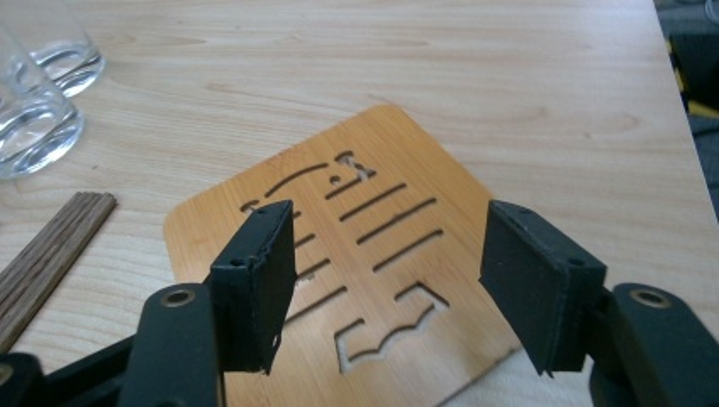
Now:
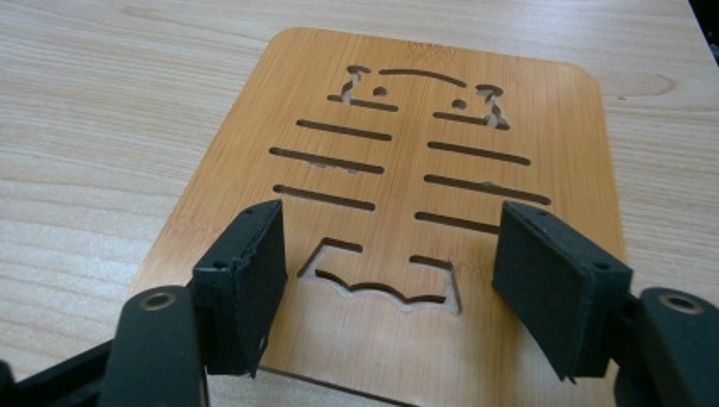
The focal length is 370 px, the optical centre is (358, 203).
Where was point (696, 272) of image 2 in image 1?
[626, 277]
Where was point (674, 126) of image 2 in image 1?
[630, 158]
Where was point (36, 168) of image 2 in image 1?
[151, 204]
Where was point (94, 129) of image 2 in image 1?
[186, 176]
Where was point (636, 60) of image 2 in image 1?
[607, 102]
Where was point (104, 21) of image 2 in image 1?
[193, 96]
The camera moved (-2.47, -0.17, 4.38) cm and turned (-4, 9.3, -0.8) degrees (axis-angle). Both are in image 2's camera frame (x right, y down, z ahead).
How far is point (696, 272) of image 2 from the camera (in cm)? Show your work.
Match in image 1: (626, 277)
Lens distortion: small
With the camera's turn undone = (626, 277) rotated by (4, -9.3, 0.8) degrees = (540, 248)
Shift in x = 540 − 696 = -156 px
Pixels from centre = 540 − 358 = 182 px
Depth = (focal length × move right − pixels from centre × move ahead) / shift = (370 × (-2.47) − 182 × 4.38) / (-156) = (-913.9 − 797.16) / (-156) = -1711.06 / (-156) = 11.0 cm
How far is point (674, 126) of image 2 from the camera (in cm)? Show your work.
Match in image 1: (630, 158)
Lens distortion: small
With the camera's turn undone = (630, 158) rotated by (4, -9.3, 0.8) degrees = (549, 140)
Shift in x = 549 − 674 = -125 px
Pixels from centre = 549 − 358 = 191 px
Depth = (focal length × move right − pixels from centre × move ahead) / shift = (370 × (-2.47) − 191 × 4.38) / (-125) = (-913.9 − 836.58) / (-125) = -1750.48 / (-125) = 14.0 cm
